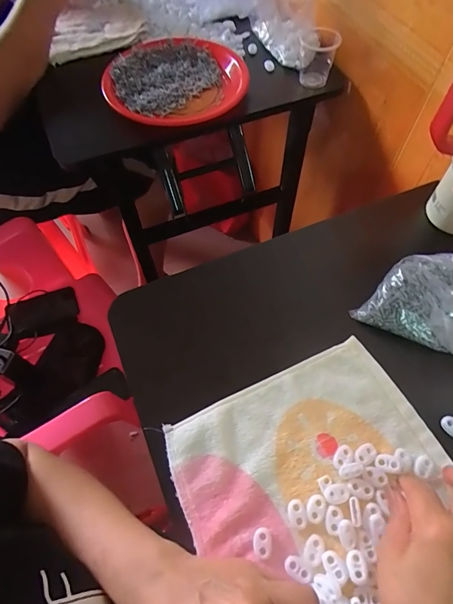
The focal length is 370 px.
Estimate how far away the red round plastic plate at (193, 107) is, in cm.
61.0
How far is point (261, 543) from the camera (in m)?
0.303
